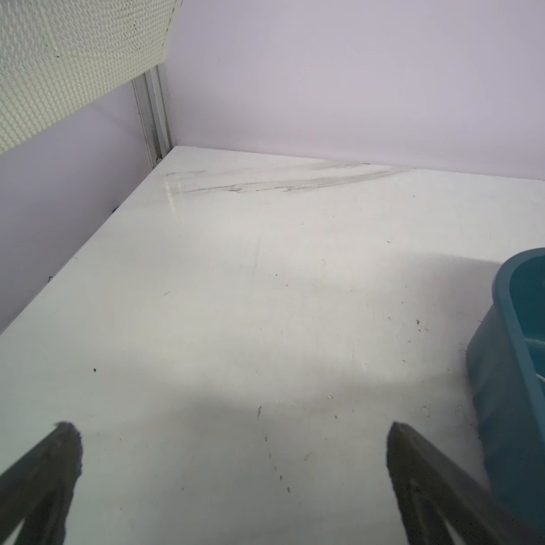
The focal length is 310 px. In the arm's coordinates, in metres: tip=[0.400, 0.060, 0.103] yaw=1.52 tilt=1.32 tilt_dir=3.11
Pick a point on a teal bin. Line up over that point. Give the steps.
Teal bin: pixel (507, 378)
Where the gripper would land: (246, 519)
Error right in the image ≈ 0.116 m
Error up in the image ≈ 0.031 m
Image right, in the arm's axes = (cos(yaw), sin(yaw)) = (cos(1.52), sin(1.52)) = (0.051, 0.999)
Image up, in the arm's axes = (-sin(yaw), cos(yaw)) = (-0.999, 0.051)
Move = error right × image right + error up × image up = 0.116 × (0.051, 0.999) + 0.031 × (-0.999, 0.051) = (-0.025, 0.117) m
Target = tip + move = (0.400, 0.060) + (-0.025, 0.117) = (0.375, 0.177) m
Distance to move = √((-0.025)² + 0.117²) = 0.120 m
Lined up before the move (within 0.02 m)? 0.120 ≥ 0.02, so no
